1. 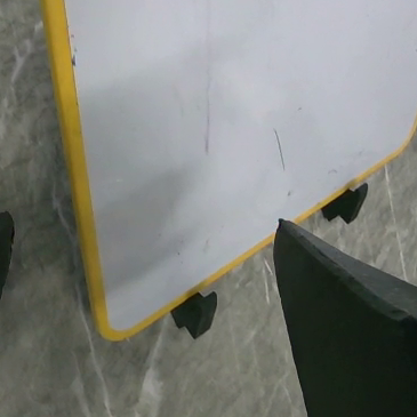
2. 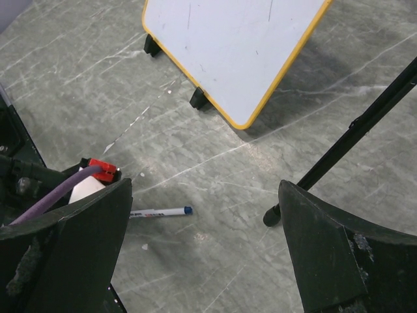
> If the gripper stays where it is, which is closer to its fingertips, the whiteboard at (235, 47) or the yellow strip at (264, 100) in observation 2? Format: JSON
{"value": "yellow strip"}
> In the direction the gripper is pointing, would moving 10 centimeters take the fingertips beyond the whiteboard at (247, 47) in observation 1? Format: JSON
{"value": true}
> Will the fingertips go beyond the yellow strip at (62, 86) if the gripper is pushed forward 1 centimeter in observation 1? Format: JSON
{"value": false}
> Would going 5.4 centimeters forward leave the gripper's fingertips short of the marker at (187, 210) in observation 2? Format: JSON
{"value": true}
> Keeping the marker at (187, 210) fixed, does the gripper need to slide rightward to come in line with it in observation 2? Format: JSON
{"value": false}
